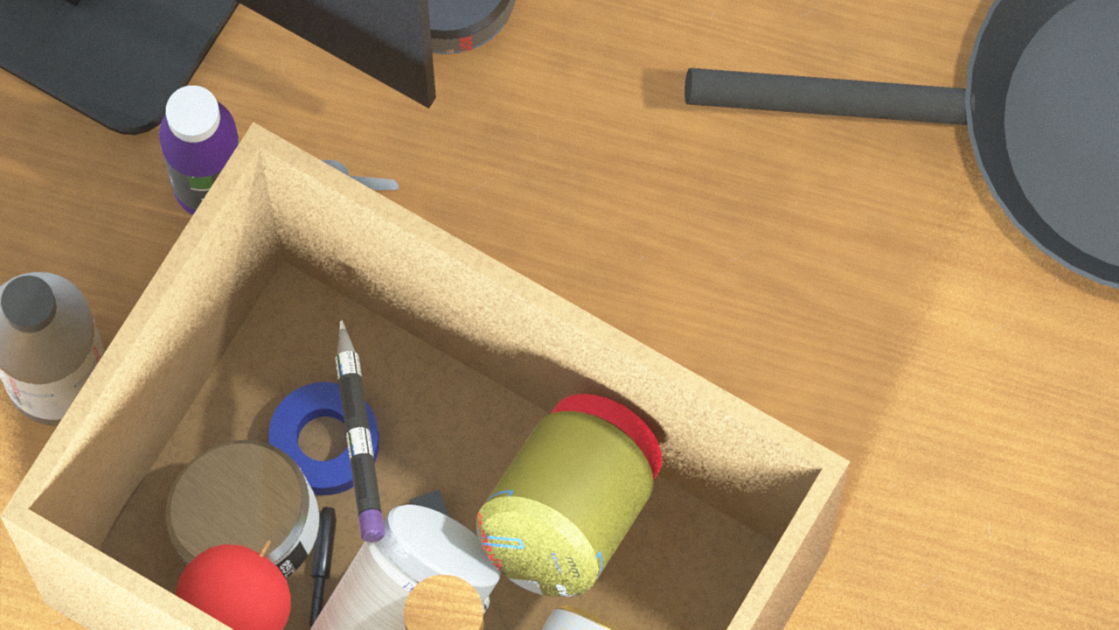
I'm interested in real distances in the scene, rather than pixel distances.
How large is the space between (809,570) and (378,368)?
0.957ft

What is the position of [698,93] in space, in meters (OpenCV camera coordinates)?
(0.082, -0.130, 2.690)

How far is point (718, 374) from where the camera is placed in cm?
271.8

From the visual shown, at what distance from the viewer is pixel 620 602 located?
105.38 inches

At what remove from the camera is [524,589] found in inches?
105.47

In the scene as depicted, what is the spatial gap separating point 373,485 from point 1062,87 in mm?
513

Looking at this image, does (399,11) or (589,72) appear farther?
(589,72)

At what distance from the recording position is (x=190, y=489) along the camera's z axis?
8.670 feet

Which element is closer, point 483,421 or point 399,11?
point 399,11

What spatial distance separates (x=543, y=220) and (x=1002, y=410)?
297 mm

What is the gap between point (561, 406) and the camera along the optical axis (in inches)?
101.67

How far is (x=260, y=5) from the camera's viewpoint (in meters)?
2.655

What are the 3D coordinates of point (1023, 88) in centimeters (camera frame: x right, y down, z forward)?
(28.0, -13.7, 276.3)

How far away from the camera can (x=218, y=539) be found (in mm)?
2626

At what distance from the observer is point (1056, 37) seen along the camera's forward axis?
277.2 centimetres

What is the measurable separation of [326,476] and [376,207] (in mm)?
226

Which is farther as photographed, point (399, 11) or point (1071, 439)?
point (1071, 439)
